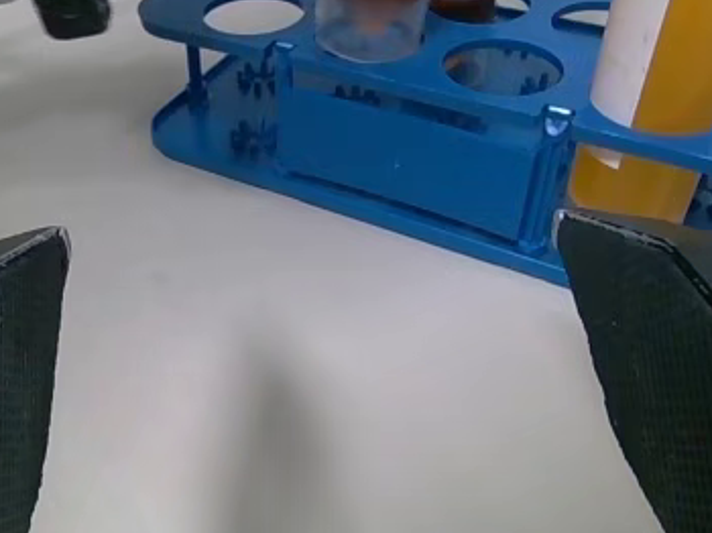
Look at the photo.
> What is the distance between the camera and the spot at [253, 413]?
approx. 170 mm
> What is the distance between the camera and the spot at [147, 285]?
approx. 196 mm
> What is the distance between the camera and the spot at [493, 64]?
approx. 204 mm
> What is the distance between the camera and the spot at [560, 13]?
approx. 216 mm
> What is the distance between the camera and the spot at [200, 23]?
approx. 208 mm
